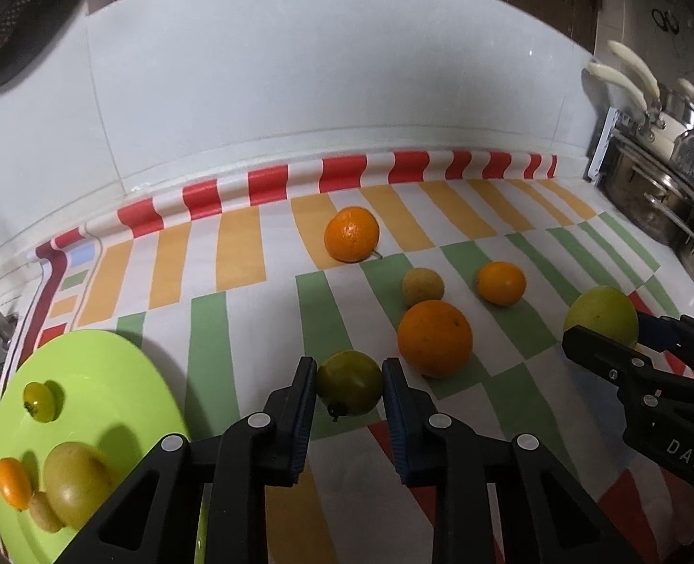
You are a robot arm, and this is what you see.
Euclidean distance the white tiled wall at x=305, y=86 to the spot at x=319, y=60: 30 millimetres
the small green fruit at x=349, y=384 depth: 108 millimetres
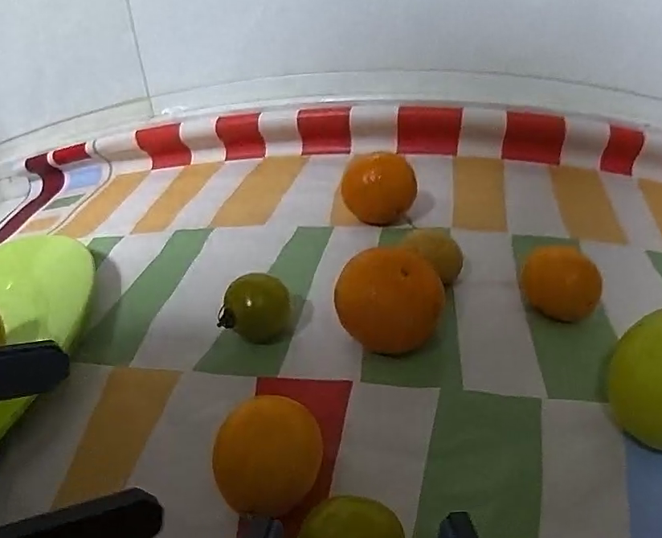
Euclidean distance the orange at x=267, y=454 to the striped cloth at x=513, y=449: 80 millimetres
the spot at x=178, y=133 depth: 376 millimetres
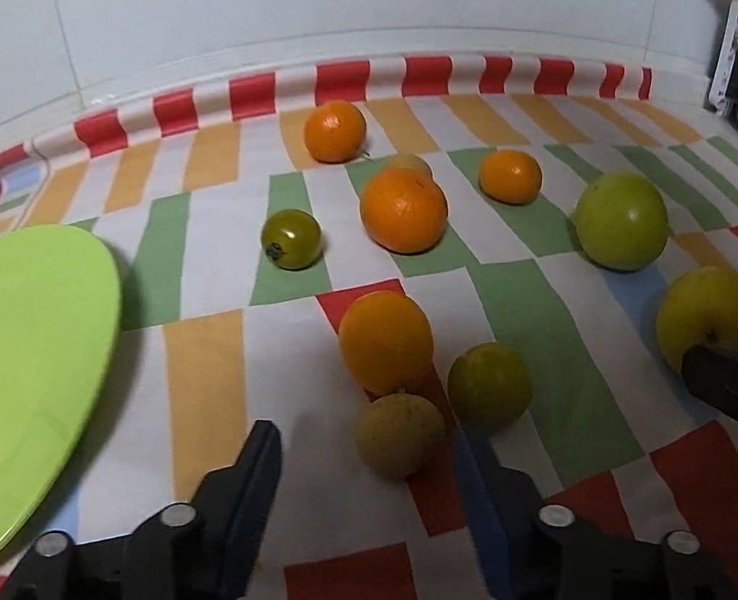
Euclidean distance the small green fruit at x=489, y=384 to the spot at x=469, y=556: 54 millimetres
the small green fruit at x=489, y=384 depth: 134 millimetres
